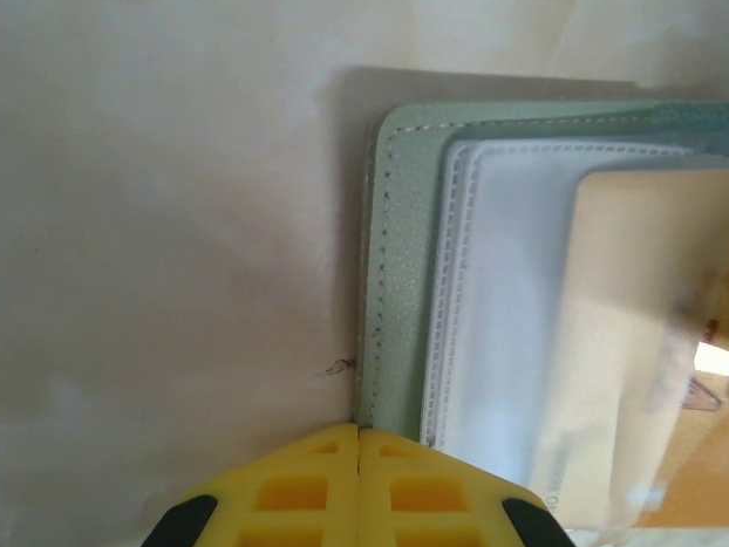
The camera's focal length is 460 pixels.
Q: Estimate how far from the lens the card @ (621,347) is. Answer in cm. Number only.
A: 9.4
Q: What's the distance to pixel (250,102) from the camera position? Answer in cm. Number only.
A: 6.4
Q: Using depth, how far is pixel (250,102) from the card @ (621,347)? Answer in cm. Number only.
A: 8.4
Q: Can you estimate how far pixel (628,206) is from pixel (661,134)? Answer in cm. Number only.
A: 1.5
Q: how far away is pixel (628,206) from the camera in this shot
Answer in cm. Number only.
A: 8.2
